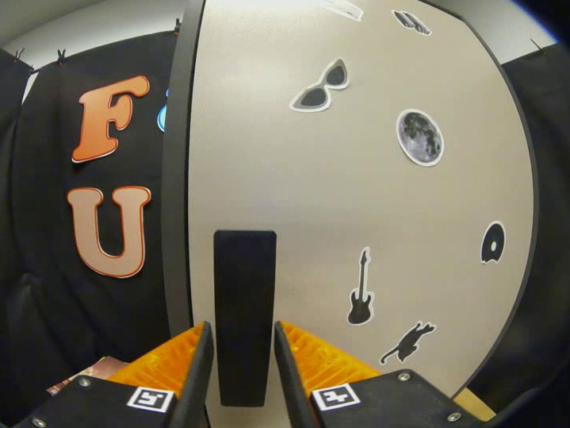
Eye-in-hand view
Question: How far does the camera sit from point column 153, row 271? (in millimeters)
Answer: Point column 153, row 271 sits about 612 millimeters away.

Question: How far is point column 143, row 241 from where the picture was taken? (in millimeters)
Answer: Its depth is about 606 millimeters.

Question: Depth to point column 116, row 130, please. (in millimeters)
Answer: That's 598 millimeters.

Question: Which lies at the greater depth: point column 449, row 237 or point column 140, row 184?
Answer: Point column 140, row 184 is the farther one.

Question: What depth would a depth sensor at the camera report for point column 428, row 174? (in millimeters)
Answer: Somewhere near 173 millimeters.

